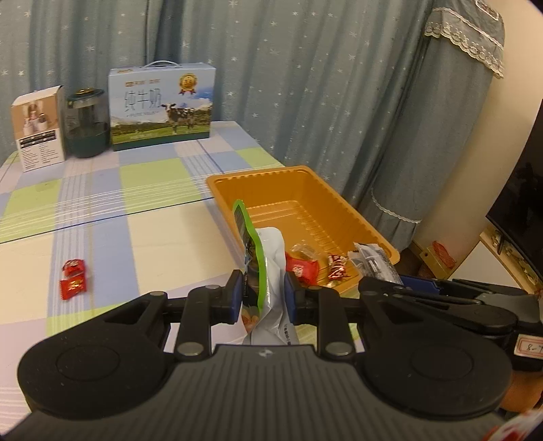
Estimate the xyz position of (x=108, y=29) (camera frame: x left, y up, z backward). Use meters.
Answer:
(0.469, 0.555, -0.494)

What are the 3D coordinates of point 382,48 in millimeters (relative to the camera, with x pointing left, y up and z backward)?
(-541, 760, -883)

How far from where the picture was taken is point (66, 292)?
25.6 cm

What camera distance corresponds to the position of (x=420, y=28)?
0.84 m

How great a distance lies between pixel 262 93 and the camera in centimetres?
89.4

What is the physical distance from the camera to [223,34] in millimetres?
677

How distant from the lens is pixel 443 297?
13.1cm

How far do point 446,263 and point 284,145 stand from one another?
1207 mm

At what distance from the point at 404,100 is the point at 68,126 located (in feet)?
4.94

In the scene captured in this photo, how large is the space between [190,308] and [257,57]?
3.034 ft

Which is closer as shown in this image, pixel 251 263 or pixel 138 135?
pixel 251 263

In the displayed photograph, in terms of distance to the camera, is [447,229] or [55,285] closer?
[55,285]

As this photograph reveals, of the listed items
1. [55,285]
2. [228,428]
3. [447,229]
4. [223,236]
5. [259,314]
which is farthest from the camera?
[447,229]

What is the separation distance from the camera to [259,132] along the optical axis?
3.305ft

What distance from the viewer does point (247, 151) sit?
662mm

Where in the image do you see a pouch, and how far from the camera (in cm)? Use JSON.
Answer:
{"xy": [268, 271], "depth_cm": 13.9}

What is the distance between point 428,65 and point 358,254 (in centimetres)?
120.1

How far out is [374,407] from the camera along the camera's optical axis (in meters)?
0.04
